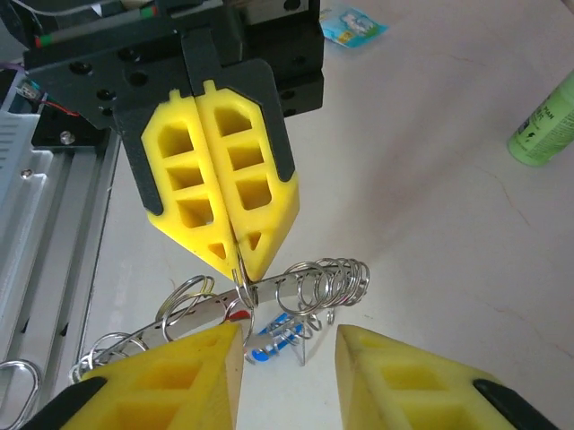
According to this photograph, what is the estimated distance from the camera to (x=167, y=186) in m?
0.11

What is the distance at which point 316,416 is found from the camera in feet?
0.83

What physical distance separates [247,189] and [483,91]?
0.47 meters

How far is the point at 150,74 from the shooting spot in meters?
0.12

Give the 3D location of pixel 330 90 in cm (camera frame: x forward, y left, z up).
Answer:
(44.0, -5.7, 15.7)

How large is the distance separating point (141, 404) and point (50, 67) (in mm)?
105

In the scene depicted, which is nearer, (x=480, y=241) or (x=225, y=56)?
(x=225, y=56)

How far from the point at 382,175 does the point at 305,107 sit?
0.23 m

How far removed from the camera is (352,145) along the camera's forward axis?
1.295ft

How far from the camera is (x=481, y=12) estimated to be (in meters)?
0.58

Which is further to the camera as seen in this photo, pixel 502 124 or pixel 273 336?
pixel 502 124

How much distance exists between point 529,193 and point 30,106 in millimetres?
555

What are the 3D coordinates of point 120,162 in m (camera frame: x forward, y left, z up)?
(0.354, 0.166, 0.053)

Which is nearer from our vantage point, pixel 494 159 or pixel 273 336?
pixel 273 336

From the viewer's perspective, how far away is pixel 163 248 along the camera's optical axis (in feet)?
1.02

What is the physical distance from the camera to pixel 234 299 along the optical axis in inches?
4.73

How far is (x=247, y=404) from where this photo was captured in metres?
0.25

